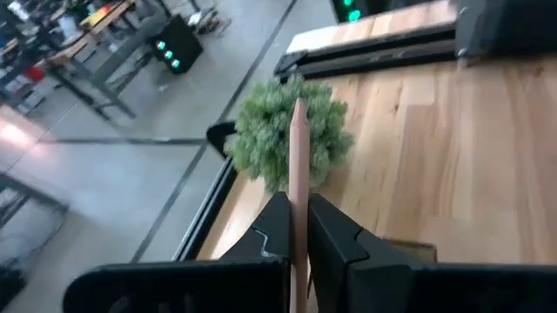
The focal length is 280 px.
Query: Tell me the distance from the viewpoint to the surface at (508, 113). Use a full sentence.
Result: The scene depth at the surface at (508, 113) is 0.31 m.
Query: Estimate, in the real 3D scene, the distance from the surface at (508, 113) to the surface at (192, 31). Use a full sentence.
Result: The surface at (192, 31) lies at a distance from the surface at (508, 113) of about 3.71 m.
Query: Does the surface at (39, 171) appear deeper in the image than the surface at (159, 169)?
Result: Yes.
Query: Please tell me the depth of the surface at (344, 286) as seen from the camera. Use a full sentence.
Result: Relative to the camera, the surface at (344, 286) sits at a depth of 0.06 m.
